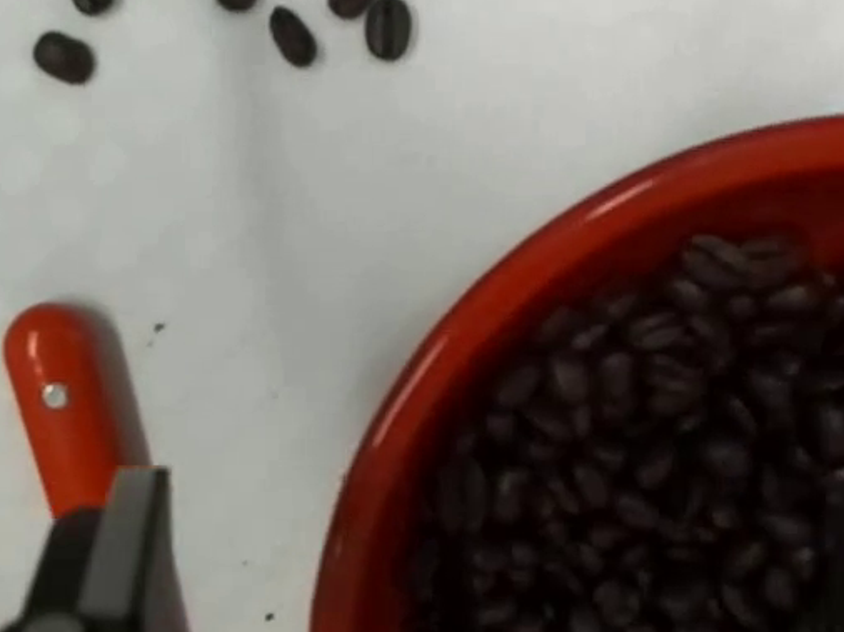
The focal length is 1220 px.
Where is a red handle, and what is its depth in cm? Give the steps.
Location: (69, 427)
Edge pixels: (22, 417), (106, 396)
Size in pixels = sqrt((106 - 22)^2 + (417 - 396)^2) = 87 px
True size: about 1.6 cm
Depth = focal length * true size / size in pixels = 1220 * 1.6 / 87 = 22.4 cm
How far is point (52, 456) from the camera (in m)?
0.23
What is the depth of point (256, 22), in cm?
22.6
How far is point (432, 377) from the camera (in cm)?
18.1
